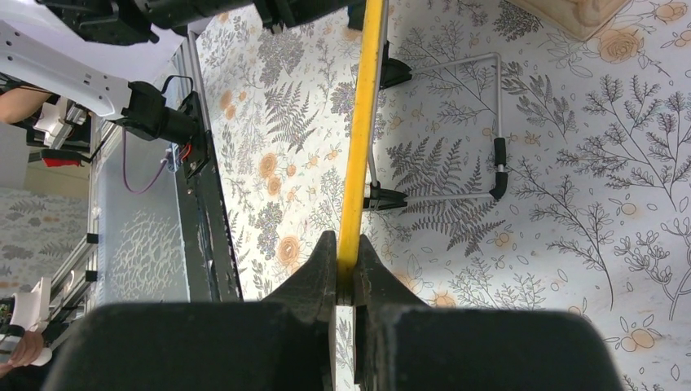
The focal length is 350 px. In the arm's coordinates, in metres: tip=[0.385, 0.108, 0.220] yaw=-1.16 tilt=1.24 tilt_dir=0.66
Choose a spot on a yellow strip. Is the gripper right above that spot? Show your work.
Yellow strip: pixel (366, 93)
Going straight down, the gripper lands at: (491, 272)
Gap right in the picture ≈ 0.031 m, ignoring height (the point only appears left of the landing spot because of the viewpoint)
Gap up in the picture ≈ 0.043 m
Picture right, in the arm's axes = (cos(yaw), sin(yaw)) = (cos(-1.16), sin(-1.16)) = (0.399, -0.917)
Picture up, in the arm's axes = (-sin(yaw), cos(yaw)) = (0.917, 0.399)
Move = gap right × picture right + gap up × picture up = 0.031 × (0.399, -0.917) + 0.043 × (0.917, 0.399) = (0.052, -0.011) m
Target = tip + move = (0.385, 0.108) + (0.052, -0.011) = (0.437, 0.097) m
Length of the move = √(0.052² + (-0.011)²) = 0.053 m
Lined up (within 0.02 m)? 0.053 ≥ 0.02, so no
